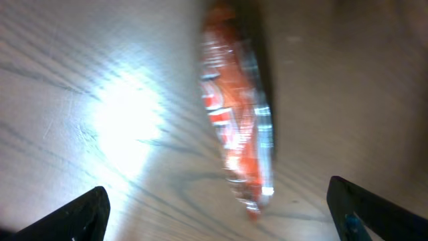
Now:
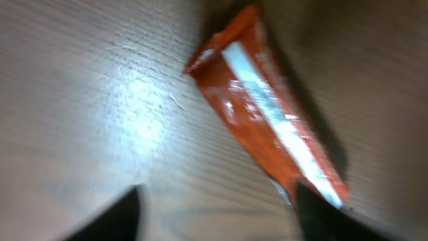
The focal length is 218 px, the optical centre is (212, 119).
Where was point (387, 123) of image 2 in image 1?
[371, 116]
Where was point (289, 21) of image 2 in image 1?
[313, 18]
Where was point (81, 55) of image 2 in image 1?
[148, 14]
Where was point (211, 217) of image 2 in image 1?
[215, 184]
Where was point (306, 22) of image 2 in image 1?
[325, 22]
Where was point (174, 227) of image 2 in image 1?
[179, 190]
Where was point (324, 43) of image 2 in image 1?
[335, 40]
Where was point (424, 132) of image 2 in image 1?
[396, 129]
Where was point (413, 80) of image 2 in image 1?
[394, 83]
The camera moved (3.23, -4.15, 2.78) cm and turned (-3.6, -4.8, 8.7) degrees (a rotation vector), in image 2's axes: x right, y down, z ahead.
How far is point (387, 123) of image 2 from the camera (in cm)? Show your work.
In image 1: (371, 116)
Lens distortion: small
With the camera's turn undone = (371, 116) rotated by (3.6, 4.8, -8.7) degrees = (398, 74)
Shift in y = 74 - 123 = -49 px
Pixels from centre = 74 - 119 = -45 px
Depth = (focal length · move down - pixels from centre · move ahead) / shift = (218 · (-4.15) - (-45) · 2.78) / (-49) = (-904.7 - (-125.1)) / (-49) = -779.6 / (-49) = 15.9 cm
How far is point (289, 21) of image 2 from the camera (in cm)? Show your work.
In image 1: (313, 18)
Lens distortion: small
With the camera's turn undone = (313, 18) rotated by (3.6, 4.8, -8.7) degrees = (321, -21)
Shift in y = -21 - 21 = -42 px
Pixels from centre = -21 - 119 = -140 px
Depth = (focal length · move down - pixels from centre · move ahead) / shift = (218 · (-4.15) - (-140) · 2.78) / (-42) = (-904.7 - (-389.2)) / (-42) = -515.5 / (-42) = 12.3 cm
